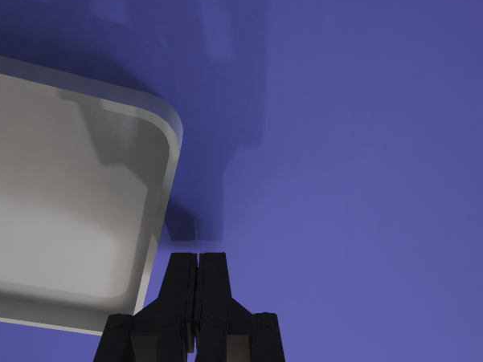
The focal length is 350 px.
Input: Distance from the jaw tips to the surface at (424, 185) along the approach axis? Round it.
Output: 1 centimeter
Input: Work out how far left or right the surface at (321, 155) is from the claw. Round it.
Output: Right 4 centimeters
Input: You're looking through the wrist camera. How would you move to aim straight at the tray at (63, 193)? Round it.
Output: Left 5 centimeters, then up 3 centimeters
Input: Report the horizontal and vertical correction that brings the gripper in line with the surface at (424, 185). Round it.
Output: Right 8 centimeters, then up 3 centimeters
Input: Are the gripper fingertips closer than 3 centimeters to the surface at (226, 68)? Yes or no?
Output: No
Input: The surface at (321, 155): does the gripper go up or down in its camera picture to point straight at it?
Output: Up
